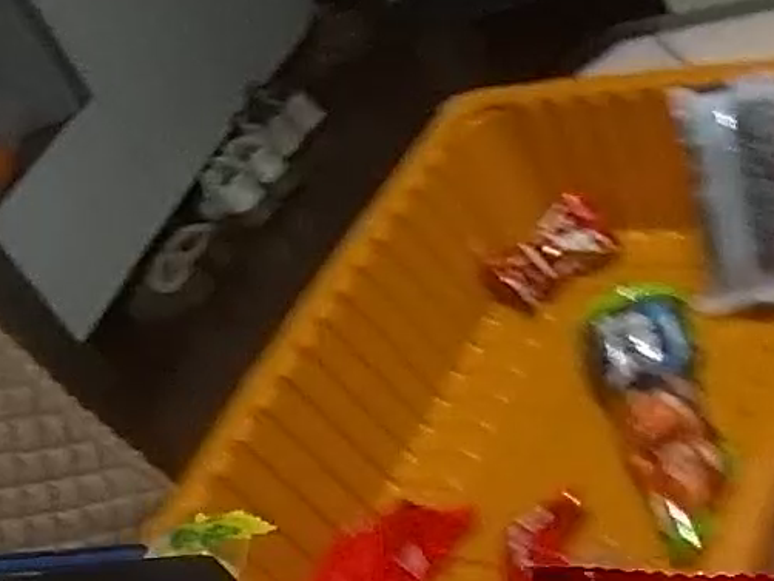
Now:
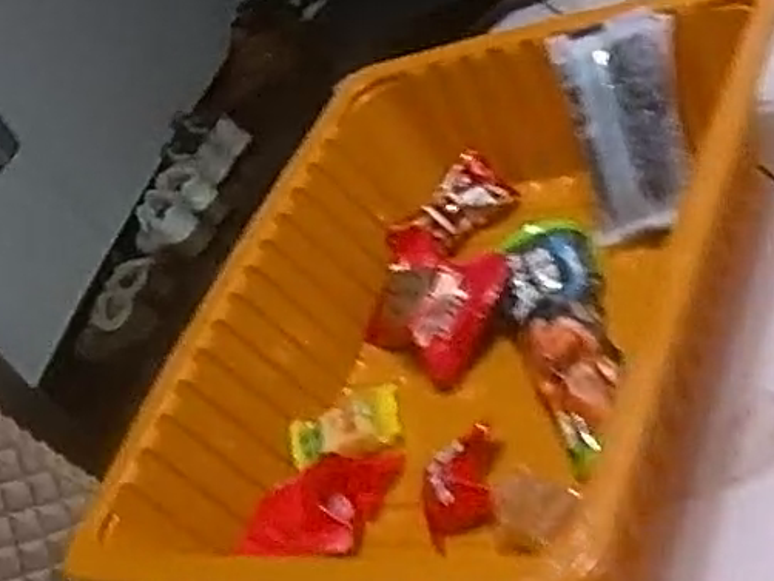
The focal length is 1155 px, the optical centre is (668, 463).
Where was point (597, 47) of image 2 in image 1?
[721, 106]
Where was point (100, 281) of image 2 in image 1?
[159, 242]
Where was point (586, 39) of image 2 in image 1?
[711, 96]
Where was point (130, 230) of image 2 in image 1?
[193, 194]
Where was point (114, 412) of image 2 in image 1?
[160, 380]
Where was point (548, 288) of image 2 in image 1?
[647, 358]
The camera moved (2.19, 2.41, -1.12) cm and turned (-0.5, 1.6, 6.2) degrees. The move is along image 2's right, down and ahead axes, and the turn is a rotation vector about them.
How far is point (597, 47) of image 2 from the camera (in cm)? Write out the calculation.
Match in image 1: (721, 106)
Lens distortion: too large to triangulate
Estimated depth ≈ 43.1 cm
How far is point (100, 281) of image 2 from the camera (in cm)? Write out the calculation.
Match in image 1: (159, 242)
Lens distortion: too large to triangulate
Estimated depth ≈ 221.5 cm
